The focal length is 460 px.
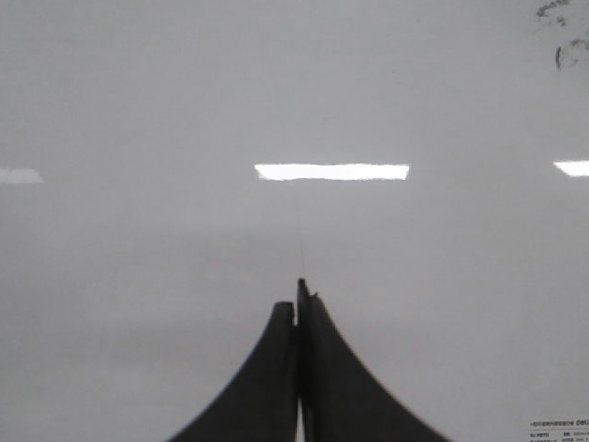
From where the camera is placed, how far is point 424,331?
1.034ft

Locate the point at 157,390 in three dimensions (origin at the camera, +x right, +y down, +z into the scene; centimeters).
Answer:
(-9.3, 11.5, 32.0)

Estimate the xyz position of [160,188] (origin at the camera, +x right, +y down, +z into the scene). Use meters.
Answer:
(-0.092, -0.022, 0.316)

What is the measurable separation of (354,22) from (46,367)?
32.1 cm

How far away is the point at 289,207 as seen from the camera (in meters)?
0.316

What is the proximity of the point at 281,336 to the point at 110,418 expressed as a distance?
285 millimetres

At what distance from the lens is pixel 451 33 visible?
1.036 ft

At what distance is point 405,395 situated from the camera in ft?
1.034

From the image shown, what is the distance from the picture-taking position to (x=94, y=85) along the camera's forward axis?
315 millimetres

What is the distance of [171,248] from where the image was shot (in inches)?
12.45

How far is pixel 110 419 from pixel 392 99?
0.294 metres

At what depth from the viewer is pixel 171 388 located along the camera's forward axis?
1.047ft

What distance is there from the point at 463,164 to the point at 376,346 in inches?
5.41

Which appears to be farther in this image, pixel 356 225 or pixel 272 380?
pixel 356 225

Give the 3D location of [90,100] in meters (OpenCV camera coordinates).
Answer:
(-0.140, -0.082, 0.315)

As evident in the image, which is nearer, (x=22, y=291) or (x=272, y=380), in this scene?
(x=272, y=380)

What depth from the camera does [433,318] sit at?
1.034 feet

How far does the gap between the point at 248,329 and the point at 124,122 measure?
16.5 centimetres

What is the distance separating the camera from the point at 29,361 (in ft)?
1.071

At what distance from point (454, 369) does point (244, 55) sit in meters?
0.256
